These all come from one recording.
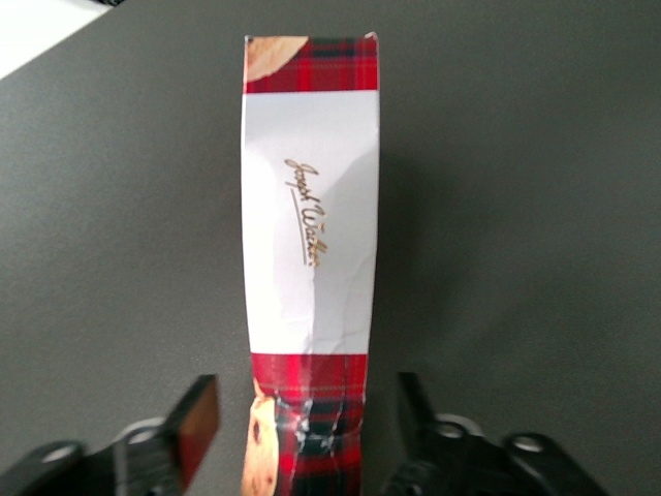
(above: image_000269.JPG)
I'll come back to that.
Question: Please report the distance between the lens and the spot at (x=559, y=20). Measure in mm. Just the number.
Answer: 198

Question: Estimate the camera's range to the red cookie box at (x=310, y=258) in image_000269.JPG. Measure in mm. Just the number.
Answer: 103

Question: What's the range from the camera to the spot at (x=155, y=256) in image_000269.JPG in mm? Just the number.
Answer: 197

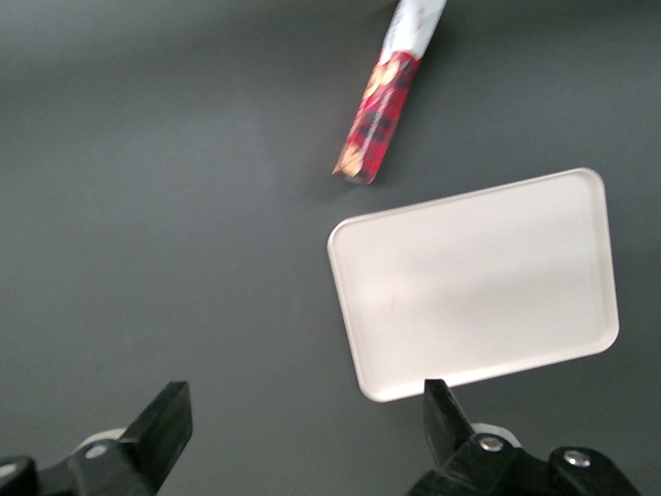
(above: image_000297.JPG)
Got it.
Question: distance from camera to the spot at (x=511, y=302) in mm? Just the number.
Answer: 558

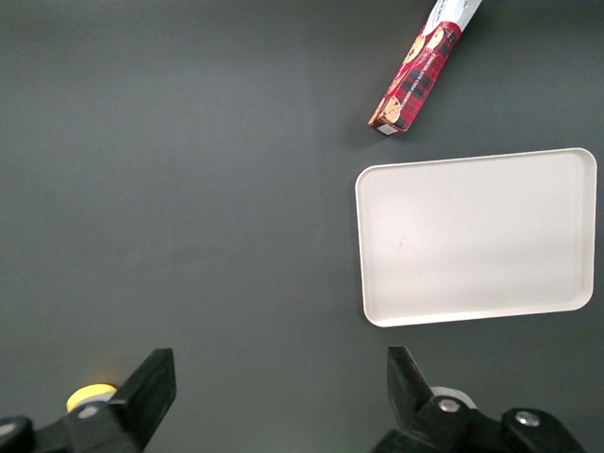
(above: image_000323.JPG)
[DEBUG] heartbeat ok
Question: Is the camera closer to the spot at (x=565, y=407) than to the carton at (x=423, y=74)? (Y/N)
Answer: N

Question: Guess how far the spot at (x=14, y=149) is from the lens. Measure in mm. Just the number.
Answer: 575

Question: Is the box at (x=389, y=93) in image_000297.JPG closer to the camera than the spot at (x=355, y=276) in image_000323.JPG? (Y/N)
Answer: Y

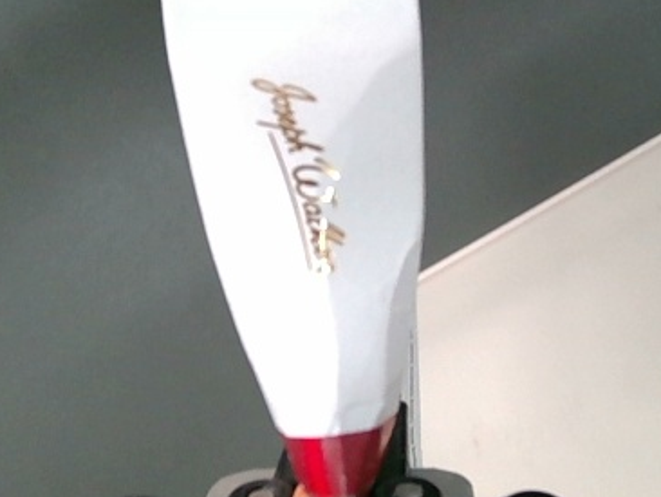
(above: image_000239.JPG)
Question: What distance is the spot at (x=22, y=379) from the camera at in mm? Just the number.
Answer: 523

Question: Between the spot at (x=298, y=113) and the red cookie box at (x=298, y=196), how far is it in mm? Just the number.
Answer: 12

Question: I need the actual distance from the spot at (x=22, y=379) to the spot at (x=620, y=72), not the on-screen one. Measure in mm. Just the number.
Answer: 462

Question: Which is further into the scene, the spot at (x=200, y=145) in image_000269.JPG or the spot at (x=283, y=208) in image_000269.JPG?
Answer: spot at (x=200, y=145) in image_000269.JPG

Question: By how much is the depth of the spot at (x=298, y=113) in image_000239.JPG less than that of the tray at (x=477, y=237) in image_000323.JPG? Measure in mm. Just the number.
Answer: 486

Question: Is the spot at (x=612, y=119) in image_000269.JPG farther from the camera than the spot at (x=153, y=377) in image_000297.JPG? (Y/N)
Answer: N

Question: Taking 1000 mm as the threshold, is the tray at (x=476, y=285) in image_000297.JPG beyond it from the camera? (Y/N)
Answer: N

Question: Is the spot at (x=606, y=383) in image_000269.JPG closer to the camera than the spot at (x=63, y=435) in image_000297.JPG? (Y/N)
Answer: Y

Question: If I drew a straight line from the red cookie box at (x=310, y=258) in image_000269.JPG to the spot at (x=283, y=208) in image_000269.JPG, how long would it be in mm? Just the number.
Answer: 16

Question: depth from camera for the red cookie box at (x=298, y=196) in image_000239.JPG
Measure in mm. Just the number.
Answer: 100

